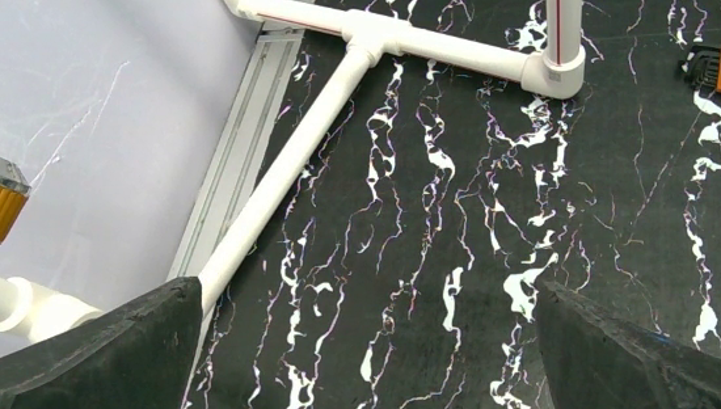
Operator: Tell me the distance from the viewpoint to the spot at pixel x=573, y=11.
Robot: approx. 41.0 cm
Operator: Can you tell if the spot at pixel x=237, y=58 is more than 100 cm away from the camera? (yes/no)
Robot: no
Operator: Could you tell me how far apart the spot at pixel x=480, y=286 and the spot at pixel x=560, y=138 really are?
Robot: approx. 14.8 cm
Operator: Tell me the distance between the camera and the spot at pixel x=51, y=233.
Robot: approx. 45.8 cm
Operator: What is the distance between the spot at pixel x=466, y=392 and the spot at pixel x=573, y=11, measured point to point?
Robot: approx. 28.6 cm
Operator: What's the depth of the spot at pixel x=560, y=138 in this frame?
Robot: approx. 47.9 cm
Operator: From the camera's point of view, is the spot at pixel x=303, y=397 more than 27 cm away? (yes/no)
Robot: yes
